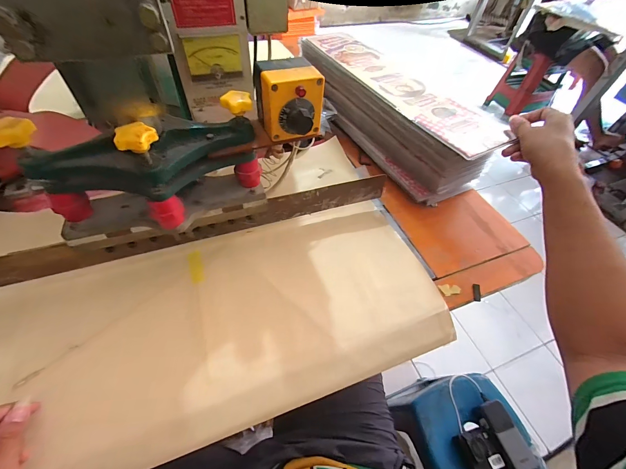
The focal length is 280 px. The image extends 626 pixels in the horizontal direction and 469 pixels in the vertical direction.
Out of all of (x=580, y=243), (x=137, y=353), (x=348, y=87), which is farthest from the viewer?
(x=348, y=87)

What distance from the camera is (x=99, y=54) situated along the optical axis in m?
0.239

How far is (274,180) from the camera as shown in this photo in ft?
1.546

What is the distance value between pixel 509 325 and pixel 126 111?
1642 millimetres

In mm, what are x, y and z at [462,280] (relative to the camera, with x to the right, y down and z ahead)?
(263, 80, 500)

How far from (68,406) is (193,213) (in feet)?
0.932

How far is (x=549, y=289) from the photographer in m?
0.384

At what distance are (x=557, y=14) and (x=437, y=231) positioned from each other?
5.880 feet

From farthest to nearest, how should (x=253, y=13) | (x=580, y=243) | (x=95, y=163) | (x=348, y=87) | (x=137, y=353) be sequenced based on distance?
1. (x=348, y=87)
2. (x=253, y=13)
3. (x=137, y=353)
4. (x=580, y=243)
5. (x=95, y=163)

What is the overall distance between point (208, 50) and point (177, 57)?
5.5 centimetres

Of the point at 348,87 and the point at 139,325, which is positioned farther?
the point at 348,87

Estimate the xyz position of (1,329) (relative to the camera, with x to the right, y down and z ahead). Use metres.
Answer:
(-0.431, 0.132, 0.394)

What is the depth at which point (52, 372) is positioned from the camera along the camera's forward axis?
0.373 meters

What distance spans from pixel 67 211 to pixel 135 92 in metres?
0.200

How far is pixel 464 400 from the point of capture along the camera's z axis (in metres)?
0.677

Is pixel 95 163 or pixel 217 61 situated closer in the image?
pixel 95 163

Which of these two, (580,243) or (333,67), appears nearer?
(580,243)

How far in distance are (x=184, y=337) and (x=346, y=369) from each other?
235 millimetres

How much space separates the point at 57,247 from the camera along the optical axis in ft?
1.299

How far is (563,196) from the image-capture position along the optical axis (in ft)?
1.290

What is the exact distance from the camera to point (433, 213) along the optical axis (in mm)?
600

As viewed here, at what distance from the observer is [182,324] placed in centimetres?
42.0

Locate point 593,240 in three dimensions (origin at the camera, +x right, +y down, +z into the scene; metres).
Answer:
(0.341, 0.007, 0.346)
